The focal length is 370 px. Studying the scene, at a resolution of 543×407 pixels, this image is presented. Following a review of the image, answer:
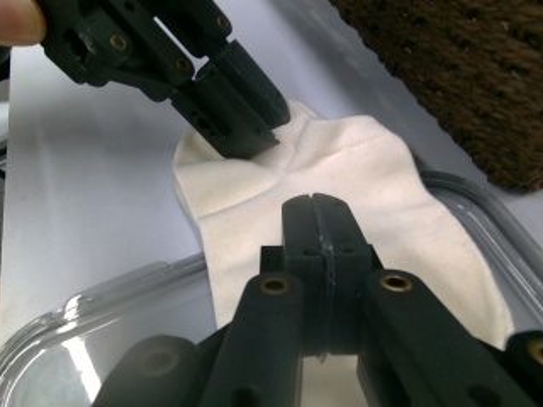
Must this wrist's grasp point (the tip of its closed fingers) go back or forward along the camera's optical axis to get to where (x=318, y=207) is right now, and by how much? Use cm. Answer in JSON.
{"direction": "back", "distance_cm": 2.2}

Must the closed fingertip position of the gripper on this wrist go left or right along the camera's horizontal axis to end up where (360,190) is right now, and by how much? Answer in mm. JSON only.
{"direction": "right", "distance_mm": 19}

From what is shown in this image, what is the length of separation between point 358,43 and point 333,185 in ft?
0.377

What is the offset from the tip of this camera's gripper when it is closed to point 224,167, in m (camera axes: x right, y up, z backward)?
(-0.029, 0.020, -0.032)

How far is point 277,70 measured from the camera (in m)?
0.202

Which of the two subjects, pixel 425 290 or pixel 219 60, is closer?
pixel 425 290

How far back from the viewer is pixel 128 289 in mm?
145

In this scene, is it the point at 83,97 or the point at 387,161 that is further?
the point at 83,97

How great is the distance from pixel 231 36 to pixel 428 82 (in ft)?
0.414

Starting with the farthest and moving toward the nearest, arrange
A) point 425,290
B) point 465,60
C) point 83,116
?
point 83,116, point 465,60, point 425,290

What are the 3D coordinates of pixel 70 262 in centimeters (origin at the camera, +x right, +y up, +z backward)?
(-8.6, -2.5, -15.9)

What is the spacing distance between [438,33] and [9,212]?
0.686 ft

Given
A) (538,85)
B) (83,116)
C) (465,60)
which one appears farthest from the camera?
(83,116)

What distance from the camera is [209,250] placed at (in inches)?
4.79

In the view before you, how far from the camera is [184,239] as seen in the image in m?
0.155

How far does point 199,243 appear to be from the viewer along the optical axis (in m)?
0.153

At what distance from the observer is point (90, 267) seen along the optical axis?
0.156 m

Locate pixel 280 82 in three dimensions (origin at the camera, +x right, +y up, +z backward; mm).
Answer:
(5, 65, -197)

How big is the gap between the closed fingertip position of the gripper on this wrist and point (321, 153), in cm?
3.4

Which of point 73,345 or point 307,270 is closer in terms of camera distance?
point 307,270

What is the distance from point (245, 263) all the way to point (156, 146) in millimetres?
99

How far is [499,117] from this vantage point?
0.127 m

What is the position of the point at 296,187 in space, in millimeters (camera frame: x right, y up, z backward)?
(9, 6, -131)

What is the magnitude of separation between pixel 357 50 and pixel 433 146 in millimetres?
76

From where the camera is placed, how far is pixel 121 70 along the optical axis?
116 mm

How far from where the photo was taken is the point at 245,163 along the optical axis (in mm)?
145

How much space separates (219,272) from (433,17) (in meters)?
0.126
